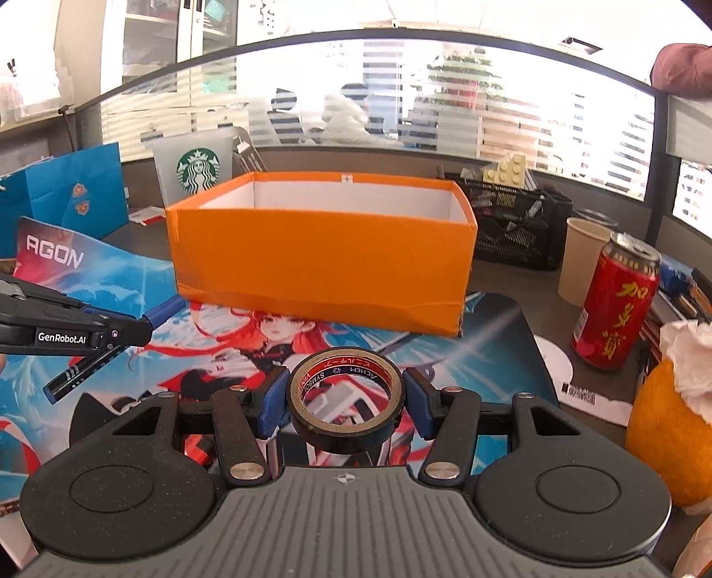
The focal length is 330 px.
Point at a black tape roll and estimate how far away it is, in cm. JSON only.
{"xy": [357, 362], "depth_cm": 14.9}
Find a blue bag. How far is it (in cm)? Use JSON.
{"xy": [75, 191], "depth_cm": 45.3}
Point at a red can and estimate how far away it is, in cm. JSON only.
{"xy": [626, 275], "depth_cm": 19.1}
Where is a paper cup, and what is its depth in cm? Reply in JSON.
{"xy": [587, 237], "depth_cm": 29.3}
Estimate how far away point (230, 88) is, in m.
0.541
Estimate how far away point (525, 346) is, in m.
0.268
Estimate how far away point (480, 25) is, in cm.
317.0
